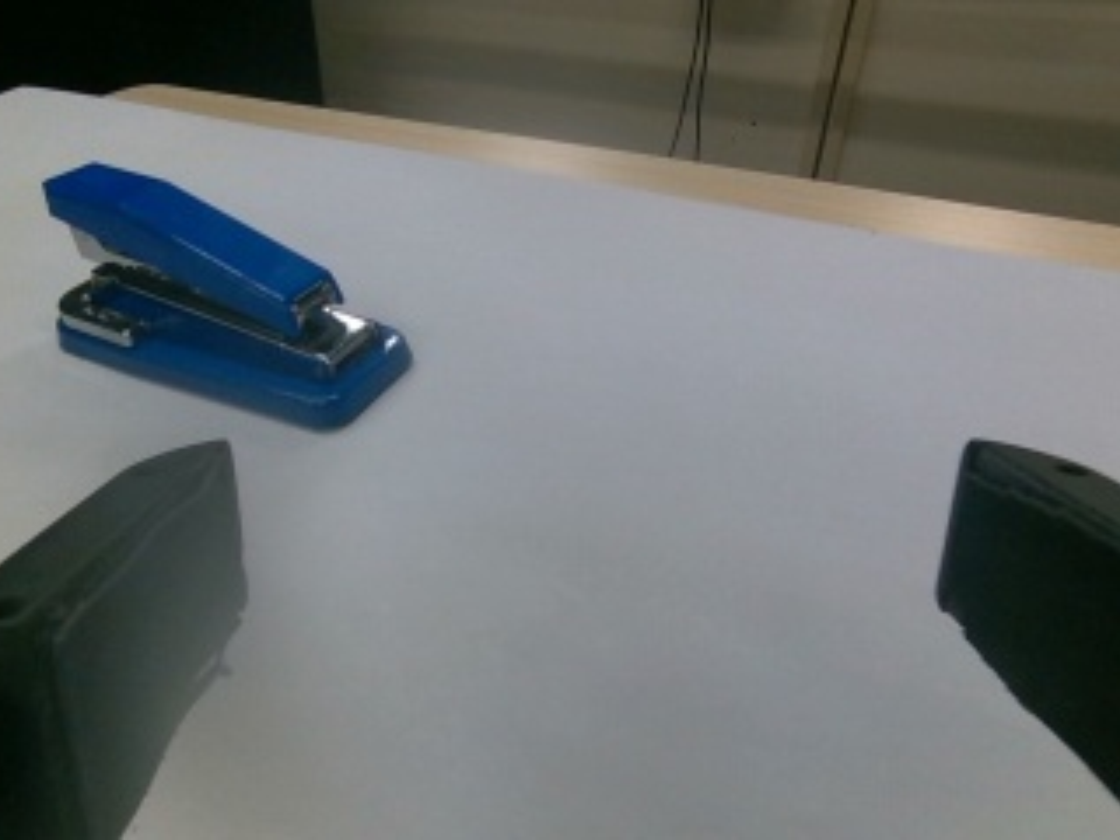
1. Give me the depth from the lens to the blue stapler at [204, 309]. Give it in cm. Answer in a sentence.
Relative to the camera, the blue stapler at [204, 309] sits at a depth of 25.6 centimeters.
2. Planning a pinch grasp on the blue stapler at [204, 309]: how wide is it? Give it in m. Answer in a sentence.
The width across the blue stapler at [204, 309] works out to 0.057 meters.
